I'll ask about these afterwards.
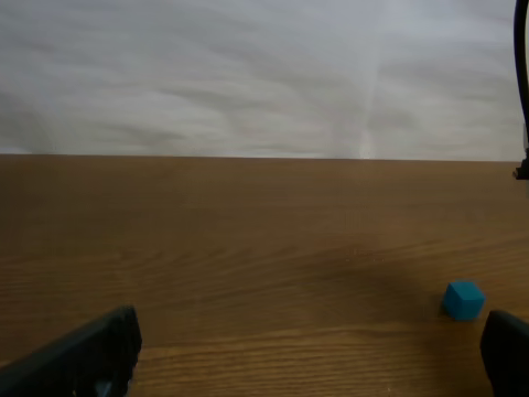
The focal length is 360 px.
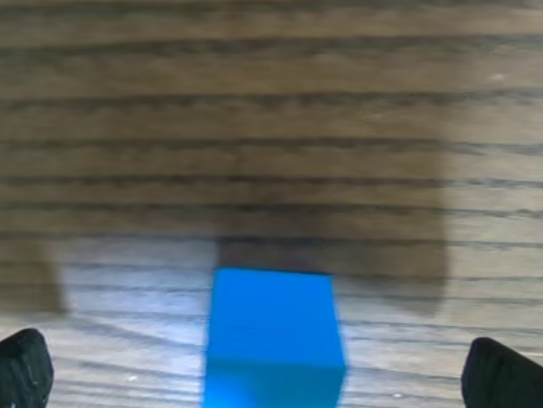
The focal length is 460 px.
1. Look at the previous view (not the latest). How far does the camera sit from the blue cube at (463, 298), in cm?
Roughly 34 centimeters
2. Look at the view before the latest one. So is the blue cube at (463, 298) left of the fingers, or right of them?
Right
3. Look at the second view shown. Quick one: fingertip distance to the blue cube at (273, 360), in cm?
Roughly 2 centimeters
